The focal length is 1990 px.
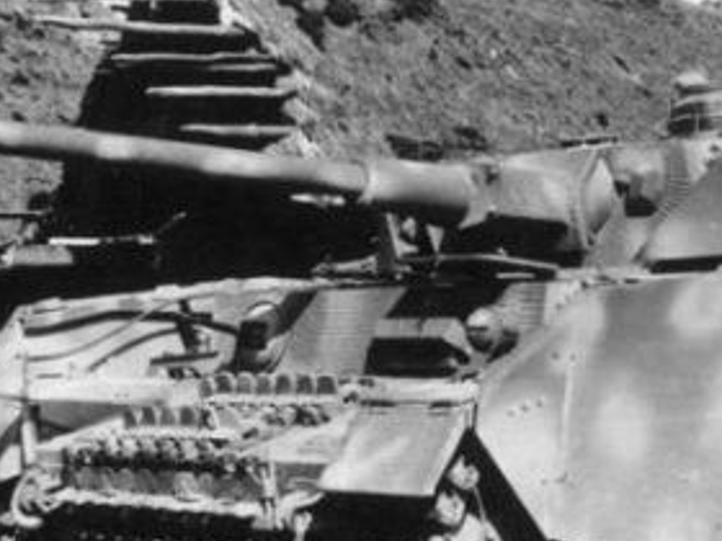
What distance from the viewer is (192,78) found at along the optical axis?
15.9 meters

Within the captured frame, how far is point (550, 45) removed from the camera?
64.2ft

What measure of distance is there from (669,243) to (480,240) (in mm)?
967

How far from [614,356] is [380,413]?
44.3 inches

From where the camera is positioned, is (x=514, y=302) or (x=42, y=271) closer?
(x=514, y=302)

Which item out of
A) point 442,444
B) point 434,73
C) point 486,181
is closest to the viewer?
point 442,444

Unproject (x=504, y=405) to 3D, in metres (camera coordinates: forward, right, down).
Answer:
(7.99, 0.57, 0.54)

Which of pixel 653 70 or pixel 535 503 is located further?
pixel 653 70

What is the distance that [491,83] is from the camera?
58.9 feet

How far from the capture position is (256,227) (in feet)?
51.6

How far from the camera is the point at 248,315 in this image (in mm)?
10467

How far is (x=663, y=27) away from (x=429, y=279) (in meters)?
13.2

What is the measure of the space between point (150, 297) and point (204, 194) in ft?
16.2

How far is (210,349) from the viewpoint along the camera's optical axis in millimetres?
10584

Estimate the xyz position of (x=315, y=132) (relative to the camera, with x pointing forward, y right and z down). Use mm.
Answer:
(14756, -325, -1012)

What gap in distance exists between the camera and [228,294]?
10559mm

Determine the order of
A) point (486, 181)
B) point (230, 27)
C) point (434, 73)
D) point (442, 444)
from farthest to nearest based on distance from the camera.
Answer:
point (434, 73), point (230, 27), point (486, 181), point (442, 444)

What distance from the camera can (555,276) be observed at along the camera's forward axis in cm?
879

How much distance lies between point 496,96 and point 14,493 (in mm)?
8983

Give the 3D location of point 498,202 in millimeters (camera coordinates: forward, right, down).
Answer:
(9181, 636, -316)

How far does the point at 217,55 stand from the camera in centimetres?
1482

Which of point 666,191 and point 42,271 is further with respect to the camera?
point 42,271

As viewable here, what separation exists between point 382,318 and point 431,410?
1.65 meters
